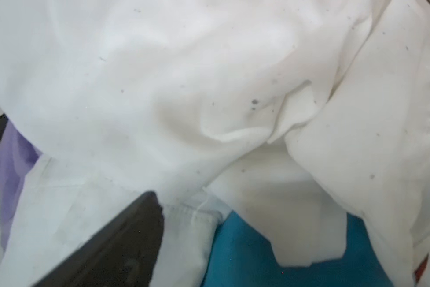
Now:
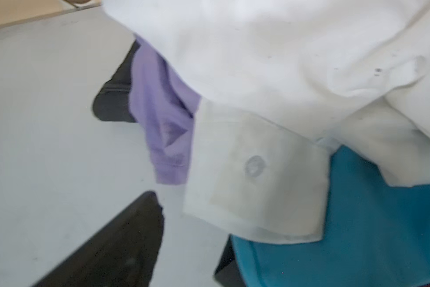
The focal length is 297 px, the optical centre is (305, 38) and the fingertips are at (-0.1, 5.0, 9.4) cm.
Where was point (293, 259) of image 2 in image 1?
out of view
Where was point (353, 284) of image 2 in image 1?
out of view
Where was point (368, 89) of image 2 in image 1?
[254, 129]
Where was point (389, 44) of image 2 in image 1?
[274, 68]
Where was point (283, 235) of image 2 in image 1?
out of view
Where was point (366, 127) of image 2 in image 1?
[251, 183]
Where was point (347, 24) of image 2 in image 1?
[229, 45]
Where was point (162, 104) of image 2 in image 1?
[19, 163]
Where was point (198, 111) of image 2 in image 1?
[31, 172]
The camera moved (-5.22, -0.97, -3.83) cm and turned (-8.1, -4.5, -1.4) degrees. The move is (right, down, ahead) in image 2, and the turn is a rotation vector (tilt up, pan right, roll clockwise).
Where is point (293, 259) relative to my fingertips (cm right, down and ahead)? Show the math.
Same point in image 1: out of view, so can't triangulate
Depth: about 16.6 cm
Right of the camera: about -0.7 cm
Down from the camera: about 11.5 cm
Offset = (right, down, depth) - fingertips = (-0.7, 11.5, 16.6) - (-0.1, 5.0, 9.4) = (-0.6, 6.5, 7.2) cm
Between the fingers? no
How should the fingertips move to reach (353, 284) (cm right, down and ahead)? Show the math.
Same point in image 1: out of view, so can't triangulate
Depth: about 16.5 cm
Right of the camera: about 2.7 cm
Down from the camera: about 12.8 cm
Offset = (right, down, depth) - fingertips = (2.7, 12.8, 16.5) - (-0.1, 5.0, 9.4) = (2.8, 7.8, 7.1) cm
Between the fingers? no
